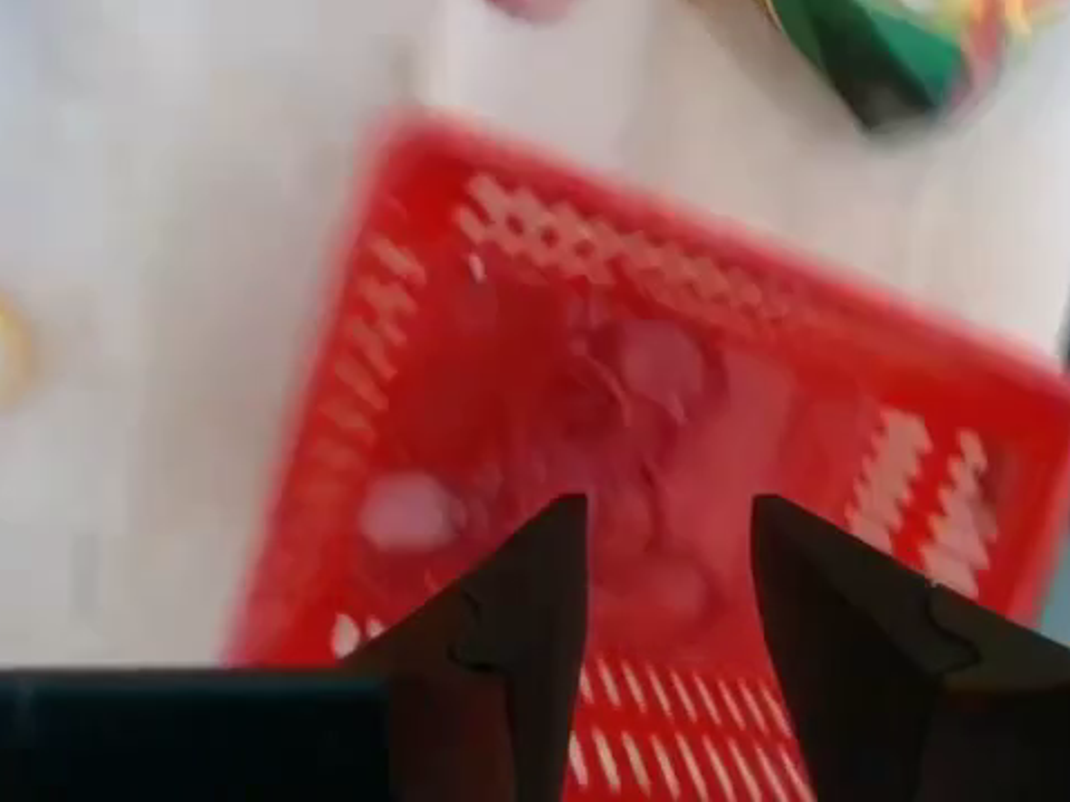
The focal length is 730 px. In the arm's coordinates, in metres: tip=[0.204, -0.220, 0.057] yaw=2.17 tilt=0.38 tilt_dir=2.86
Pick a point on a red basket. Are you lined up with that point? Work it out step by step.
Red basket: at (581, 347)
Spot straight below the gripper: (569, 455)
Error right in the image ~ 0.003 m
Error up in the image ~ 0.026 m
Image right, in the arm's axes = (cos(yaw), sin(yaw)) = (cos(2.17), sin(2.17)) = (-0.564, 0.826)
Image up, in the arm's axes = (-sin(yaw), cos(yaw)) = (-0.826, -0.564)
Move = error right * image right + error up * image up = 0.003 * (-0.564, 0.826) + 0.026 * (-0.826, -0.564) = (-0.023, -0.012) m
New position = tip + move = (0.204, -0.220) + (-0.023, -0.012) = (0.181, -0.232) m
Distance to move = sqrt((-0.023)**2 + (-0.012)**2) = 0.026 m
Lined up (within 0.02 m)? 0.026 >= 0.02, so no
